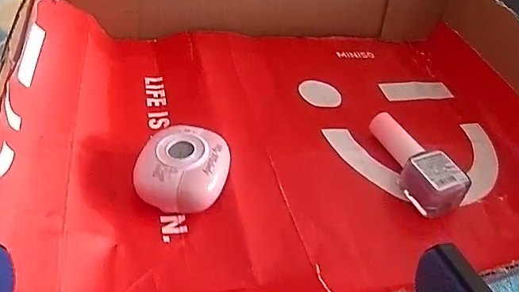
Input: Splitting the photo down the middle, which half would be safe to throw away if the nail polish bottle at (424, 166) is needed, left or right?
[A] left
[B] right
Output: A
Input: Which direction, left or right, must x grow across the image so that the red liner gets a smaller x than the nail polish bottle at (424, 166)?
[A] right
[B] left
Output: A
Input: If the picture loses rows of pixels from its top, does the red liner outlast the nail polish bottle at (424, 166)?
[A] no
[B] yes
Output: B
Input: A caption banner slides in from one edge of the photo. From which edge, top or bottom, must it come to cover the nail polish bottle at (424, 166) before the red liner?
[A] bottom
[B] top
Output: B
